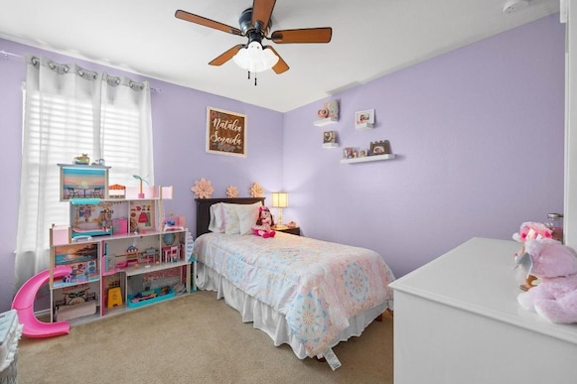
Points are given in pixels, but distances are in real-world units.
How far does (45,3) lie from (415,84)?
11.6ft

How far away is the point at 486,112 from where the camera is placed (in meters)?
2.49

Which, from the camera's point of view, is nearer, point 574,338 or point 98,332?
point 574,338

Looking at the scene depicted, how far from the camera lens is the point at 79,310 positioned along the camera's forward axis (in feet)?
7.87

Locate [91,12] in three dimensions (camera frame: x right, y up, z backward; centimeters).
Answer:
(-162, 147, -195)

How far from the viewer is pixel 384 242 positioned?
322 centimetres

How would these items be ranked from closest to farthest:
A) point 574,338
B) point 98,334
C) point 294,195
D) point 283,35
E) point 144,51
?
point 574,338 < point 283,35 < point 98,334 < point 144,51 < point 294,195

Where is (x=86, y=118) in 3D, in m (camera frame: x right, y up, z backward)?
(-2.26, 0.82, -2.68)

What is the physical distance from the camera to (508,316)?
28.8 inches

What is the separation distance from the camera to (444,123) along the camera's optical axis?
8.98ft

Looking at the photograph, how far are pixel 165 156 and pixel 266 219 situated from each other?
1622 mm

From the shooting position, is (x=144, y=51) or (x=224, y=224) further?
(x=224, y=224)

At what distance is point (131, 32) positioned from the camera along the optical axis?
7.32ft

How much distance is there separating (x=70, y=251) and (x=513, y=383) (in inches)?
131

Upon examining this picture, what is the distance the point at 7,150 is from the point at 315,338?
3.29m

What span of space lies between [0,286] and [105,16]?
270 cm

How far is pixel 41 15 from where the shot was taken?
6.51 ft

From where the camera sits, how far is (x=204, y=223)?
356 cm

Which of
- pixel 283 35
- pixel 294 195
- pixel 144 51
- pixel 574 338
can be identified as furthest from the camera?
pixel 294 195

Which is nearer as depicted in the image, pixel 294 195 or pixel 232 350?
pixel 232 350

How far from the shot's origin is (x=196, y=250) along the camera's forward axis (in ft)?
11.0

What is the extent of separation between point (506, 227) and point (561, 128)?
2.98ft

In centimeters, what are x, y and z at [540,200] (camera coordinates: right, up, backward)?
(214, -7, -224)
